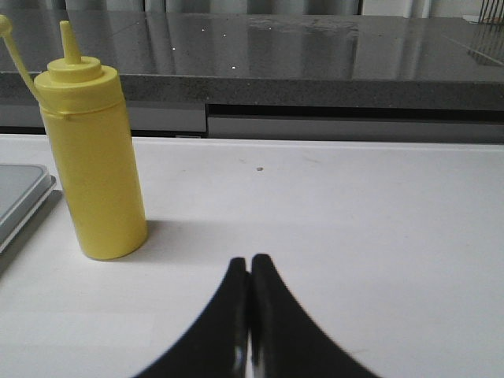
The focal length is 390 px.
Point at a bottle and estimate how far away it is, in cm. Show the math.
Position in the image: (79, 96)
Endpoints: (50, 140), (126, 111)
Apparent size = sqrt((126 - 50)^2 + (140 - 111)^2) = 81 px
True size: about 6.0 cm
Distance from the camera = focal length * true size / apparent size = 390 * 6.0 / 81 = 28.9 cm
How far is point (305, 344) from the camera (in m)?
0.07
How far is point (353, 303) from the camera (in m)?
0.31
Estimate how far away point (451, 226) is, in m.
0.40
